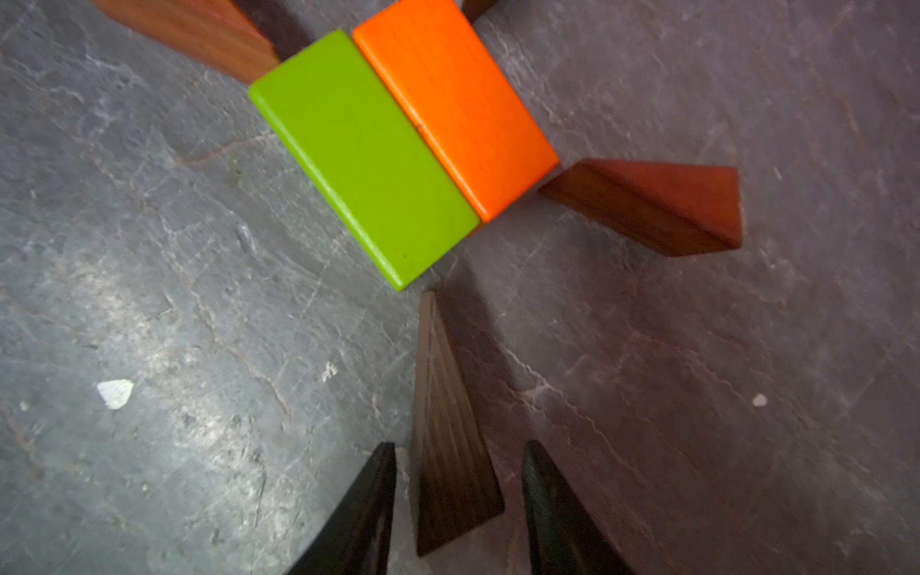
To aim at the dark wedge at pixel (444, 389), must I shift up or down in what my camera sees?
up
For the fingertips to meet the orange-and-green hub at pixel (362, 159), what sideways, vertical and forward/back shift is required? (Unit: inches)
left by 1.0, up by 3.0, forward by 1.0
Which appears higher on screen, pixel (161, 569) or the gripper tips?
the gripper tips
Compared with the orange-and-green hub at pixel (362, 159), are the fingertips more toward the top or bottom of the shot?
bottom
